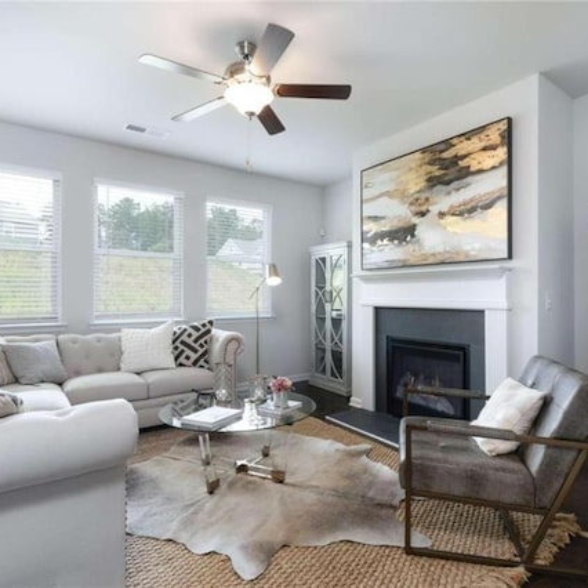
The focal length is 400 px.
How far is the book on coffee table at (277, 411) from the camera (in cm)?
266.8
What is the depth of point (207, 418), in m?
2.457
